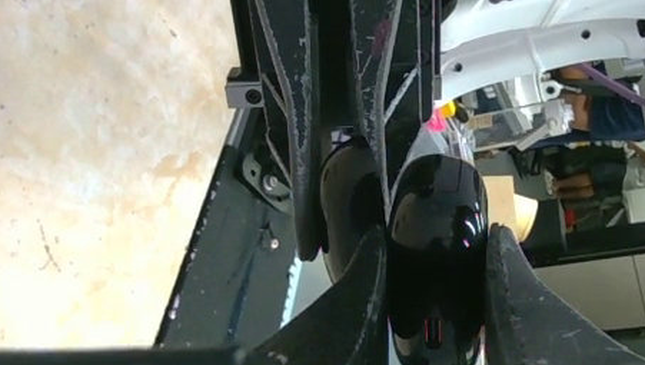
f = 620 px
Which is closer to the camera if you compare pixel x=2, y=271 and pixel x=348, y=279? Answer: Between pixel x=2, y=271 and pixel x=348, y=279, the one more in the foreground is pixel x=348, y=279.
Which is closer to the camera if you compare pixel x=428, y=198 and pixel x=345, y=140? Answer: Between pixel x=428, y=198 and pixel x=345, y=140, the one more in the foreground is pixel x=428, y=198.
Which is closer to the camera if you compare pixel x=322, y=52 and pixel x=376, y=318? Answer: Between pixel x=322, y=52 and pixel x=376, y=318, the one more in the foreground is pixel x=376, y=318.
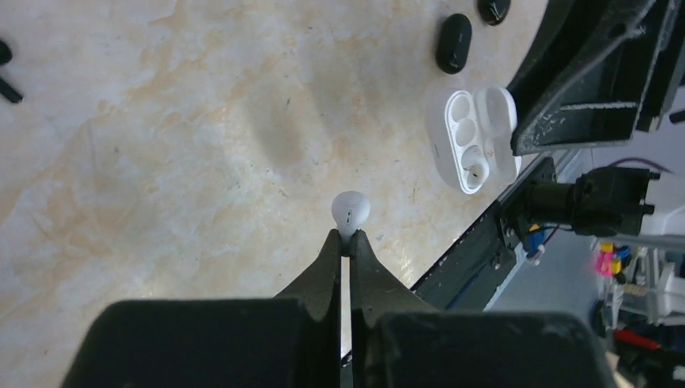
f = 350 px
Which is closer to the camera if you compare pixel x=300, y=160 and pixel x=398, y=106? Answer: Between pixel x=300, y=160 and pixel x=398, y=106, the one more in the foreground is pixel x=300, y=160.
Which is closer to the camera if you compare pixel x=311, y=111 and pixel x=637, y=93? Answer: Between pixel x=311, y=111 and pixel x=637, y=93, the one more in the foreground is pixel x=637, y=93.
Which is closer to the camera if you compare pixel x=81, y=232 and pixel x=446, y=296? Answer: Between pixel x=81, y=232 and pixel x=446, y=296, the one more in the foreground is pixel x=81, y=232.
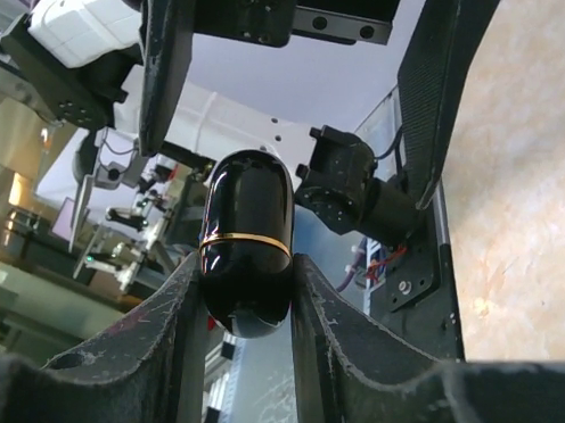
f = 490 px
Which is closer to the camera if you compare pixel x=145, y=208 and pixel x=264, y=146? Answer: Between pixel x=145, y=208 and pixel x=264, y=146, the one more in the foreground is pixel x=264, y=146.
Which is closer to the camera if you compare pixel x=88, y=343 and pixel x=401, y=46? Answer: Between pixel x=88, y=343 and pixel x=401, y=46, the one more in the foreground is pixel x=88, y=343.
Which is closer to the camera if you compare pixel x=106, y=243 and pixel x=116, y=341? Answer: Between pixel x=106, y=243 and pixel x=116, y=341, the one more in the foreground is pixel x=116, y=341.
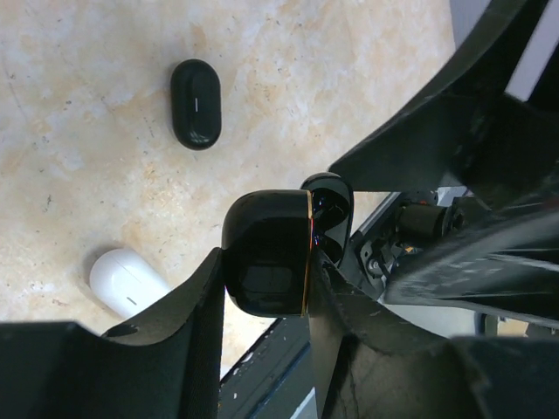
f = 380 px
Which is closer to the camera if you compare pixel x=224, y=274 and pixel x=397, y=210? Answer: Between pixel x=224, y=274 and pixel x=397, y=210, the one more in the foreground is pixel x=224, y=274.
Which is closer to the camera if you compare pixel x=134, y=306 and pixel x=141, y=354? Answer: Between pixel x=134, y=306 and pixel x=141, y=354, the one more in the foreground is pixel x=141, y=354.
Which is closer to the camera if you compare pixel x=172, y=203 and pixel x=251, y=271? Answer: Between pixel x=172, y=203 and pixel x=251, y=271, the one more in the foreground is pixel x=251, y=271.
